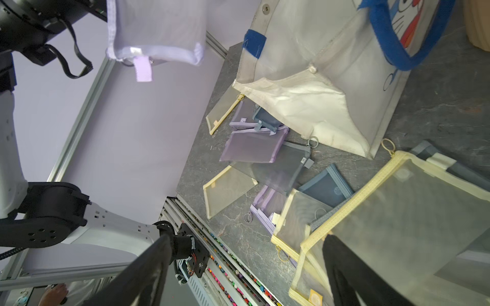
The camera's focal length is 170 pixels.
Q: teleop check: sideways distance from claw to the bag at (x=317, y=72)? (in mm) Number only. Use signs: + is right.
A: 68
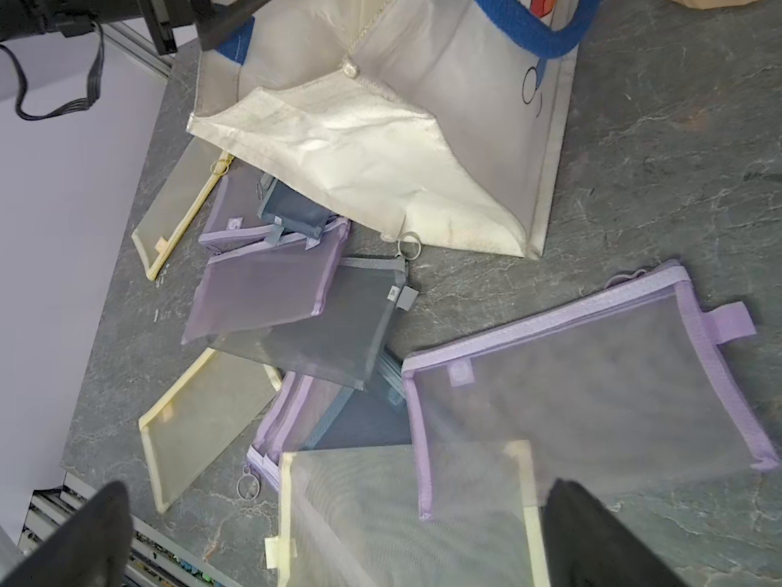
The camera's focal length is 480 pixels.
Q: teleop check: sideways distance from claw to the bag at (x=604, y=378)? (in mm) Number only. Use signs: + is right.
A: 180
